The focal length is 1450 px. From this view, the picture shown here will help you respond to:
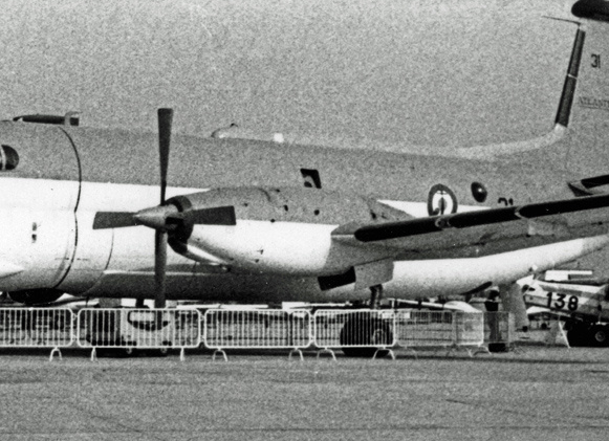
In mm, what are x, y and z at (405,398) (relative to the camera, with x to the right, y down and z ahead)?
(1049, 1856, 15116)

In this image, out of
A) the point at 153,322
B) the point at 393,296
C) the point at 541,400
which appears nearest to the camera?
the point at 541,400

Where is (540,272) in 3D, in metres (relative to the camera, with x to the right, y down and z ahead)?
(5.77, 1.29, 35.34)

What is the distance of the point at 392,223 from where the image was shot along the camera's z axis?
28224 mm

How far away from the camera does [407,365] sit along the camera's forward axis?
23327mm

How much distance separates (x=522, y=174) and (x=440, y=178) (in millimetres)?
2692

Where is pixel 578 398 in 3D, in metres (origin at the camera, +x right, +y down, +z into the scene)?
(2.87, 1.87, 15.16)

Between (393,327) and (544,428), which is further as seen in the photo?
(393,327)

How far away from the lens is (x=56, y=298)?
28.7 m

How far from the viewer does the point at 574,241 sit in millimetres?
34512

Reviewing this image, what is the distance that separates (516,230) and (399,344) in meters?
3.41

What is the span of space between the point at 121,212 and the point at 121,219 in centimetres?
20

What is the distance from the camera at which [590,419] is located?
12624 mm

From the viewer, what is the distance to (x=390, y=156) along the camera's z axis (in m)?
32.0

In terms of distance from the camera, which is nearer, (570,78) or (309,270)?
(309,270)

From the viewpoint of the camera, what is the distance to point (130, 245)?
2774 cm

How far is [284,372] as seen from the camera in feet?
67.6

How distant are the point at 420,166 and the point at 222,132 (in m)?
4.49

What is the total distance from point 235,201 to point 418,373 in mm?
7524

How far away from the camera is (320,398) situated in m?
15.2

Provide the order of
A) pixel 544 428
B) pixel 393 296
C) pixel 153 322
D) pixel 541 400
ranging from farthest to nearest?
pixel 393 296 > pixel 153 322 > pixel 541 400 > pixel 544 428

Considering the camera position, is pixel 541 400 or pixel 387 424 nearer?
pixel 387 424

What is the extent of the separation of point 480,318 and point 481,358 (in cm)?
231
